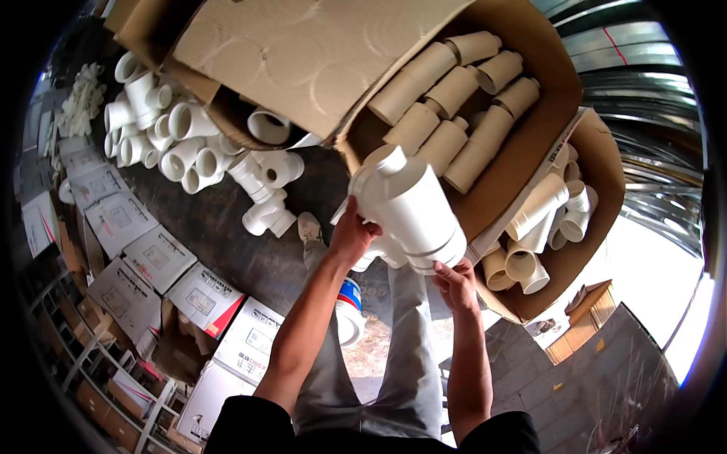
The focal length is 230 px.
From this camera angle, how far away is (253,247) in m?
1.04

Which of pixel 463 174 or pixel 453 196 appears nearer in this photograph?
pixel 463 174

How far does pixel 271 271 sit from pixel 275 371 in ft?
2.78

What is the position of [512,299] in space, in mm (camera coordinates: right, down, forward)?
(610, 320, 778)

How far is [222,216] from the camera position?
977 mm

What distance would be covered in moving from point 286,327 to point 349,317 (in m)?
0.54

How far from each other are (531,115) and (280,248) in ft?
3.93

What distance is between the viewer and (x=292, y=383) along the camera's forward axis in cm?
29.6

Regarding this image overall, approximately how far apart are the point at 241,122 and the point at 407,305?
71.4cm

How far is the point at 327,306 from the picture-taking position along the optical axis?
0.41 m

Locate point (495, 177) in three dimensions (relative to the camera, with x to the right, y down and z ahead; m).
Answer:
(0.428, -0.146, 0.661)

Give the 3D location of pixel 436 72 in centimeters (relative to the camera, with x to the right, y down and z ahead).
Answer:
(23.3, -48.6, 60.8)

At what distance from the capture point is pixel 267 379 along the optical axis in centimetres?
28.4

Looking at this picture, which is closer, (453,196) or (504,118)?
(504,118)

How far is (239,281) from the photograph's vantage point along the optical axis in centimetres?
111.2

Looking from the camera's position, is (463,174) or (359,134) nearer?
(463,174)

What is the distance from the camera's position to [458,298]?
0.36m

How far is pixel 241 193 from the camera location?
92.5 centimetres

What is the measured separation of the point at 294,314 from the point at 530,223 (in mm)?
710

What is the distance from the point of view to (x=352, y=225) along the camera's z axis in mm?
435

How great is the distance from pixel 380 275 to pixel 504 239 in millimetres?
596
